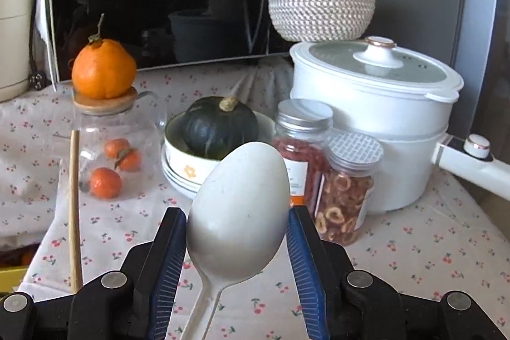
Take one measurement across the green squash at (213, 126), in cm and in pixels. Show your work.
Actual span: about 9.3 cm
Edge pixels: (185, 142), (249, 108)
Apparent span = sqrt((249 - 185)^2 + (142 - 108)^2) = 72 px
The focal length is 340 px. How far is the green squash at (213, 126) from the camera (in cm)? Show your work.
Depth = focal length * actual span / apparent span = 340 * 9.3 / 72 = 43.9 cm
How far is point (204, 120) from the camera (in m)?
0.41
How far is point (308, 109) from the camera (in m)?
0.34
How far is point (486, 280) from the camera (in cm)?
28.4
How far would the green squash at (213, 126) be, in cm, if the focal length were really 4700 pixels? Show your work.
Depth = focal length * actual span / apparent span = 4700 * 9.3 / 72 = 607.1 cm
